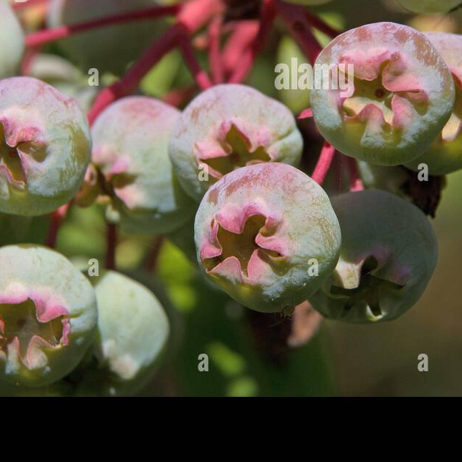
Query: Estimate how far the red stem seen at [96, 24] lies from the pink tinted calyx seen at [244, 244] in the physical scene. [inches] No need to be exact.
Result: 1
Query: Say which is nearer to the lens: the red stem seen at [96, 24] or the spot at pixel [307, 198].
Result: spot at pixel [307, 198]
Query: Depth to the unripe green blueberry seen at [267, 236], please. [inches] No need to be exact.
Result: 4
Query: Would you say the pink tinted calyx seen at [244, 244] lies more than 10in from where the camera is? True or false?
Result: False.
